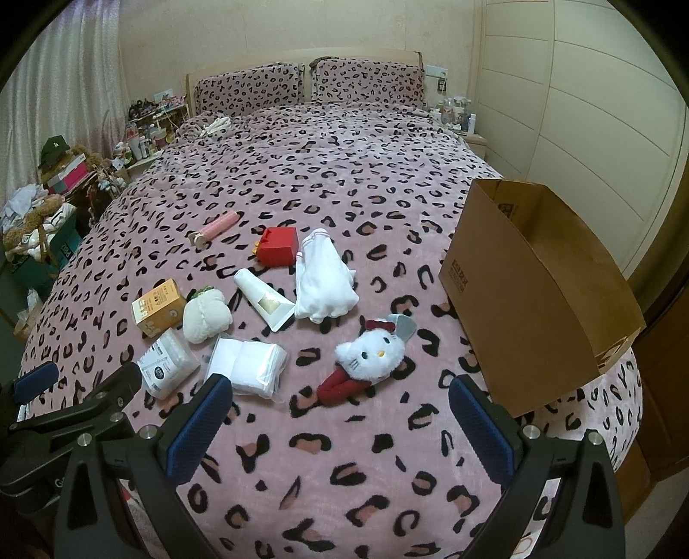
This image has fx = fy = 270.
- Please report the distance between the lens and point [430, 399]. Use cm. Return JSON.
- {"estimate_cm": 26.8}
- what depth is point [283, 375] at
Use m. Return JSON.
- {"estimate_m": 0.298}
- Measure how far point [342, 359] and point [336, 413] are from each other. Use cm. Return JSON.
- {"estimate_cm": 6.1}
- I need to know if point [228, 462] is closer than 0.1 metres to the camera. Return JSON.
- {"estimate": false}
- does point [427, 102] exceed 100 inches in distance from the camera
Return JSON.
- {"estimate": false}
